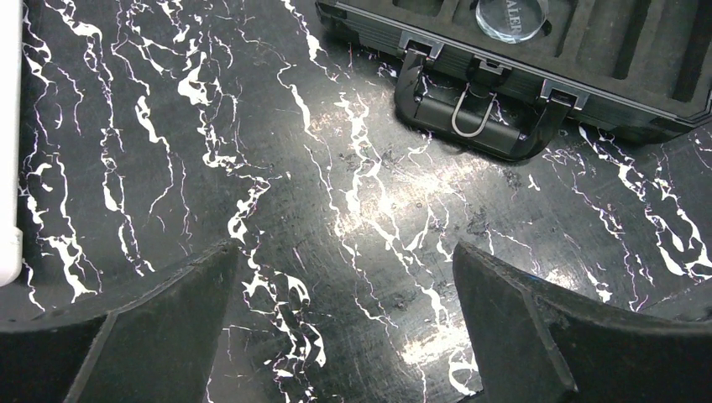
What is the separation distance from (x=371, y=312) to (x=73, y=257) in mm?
272

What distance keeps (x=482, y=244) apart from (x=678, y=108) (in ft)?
0.58

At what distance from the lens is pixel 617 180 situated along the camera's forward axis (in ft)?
1.04

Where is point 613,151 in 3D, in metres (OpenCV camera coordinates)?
(0.238, -0.048, 0.323)

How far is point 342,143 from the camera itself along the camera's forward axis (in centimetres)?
33.5

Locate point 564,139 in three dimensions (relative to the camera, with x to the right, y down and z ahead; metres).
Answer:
(0.196, -0.059, 0.327)

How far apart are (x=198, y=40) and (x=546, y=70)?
32.3 cm

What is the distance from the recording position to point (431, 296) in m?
0.30

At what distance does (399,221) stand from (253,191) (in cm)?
13.3

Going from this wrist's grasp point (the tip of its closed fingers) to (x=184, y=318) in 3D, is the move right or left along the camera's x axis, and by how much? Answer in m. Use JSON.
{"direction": "left", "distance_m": 0.045}

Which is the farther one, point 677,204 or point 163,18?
point 163,18

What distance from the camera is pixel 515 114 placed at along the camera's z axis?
1.096 feet

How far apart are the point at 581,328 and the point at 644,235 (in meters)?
0.32

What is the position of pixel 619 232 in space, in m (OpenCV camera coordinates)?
(0.232, 0.023, 0.308)

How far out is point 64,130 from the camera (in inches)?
13.78

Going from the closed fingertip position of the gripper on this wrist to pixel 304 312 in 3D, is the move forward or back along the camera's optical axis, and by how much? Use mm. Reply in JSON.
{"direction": "forward", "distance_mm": 157}

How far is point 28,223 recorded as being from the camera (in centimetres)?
33.2

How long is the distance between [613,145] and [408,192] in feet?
0.63

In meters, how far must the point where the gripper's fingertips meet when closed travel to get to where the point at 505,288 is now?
0.07

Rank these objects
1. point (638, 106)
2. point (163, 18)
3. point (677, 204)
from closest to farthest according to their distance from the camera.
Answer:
point (638, 106), point (677, 204), point (163, 18)

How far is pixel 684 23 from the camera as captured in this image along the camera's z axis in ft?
1.00

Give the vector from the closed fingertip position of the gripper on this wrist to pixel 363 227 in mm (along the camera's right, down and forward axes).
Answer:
(15, 2, 169)

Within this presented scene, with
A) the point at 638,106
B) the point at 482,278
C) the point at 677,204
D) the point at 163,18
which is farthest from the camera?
the point at 163,18

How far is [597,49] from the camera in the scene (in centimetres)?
30.2

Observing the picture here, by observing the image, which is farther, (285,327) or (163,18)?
(163,18)

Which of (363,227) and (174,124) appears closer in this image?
(363,227)

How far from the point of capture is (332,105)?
34.4cm
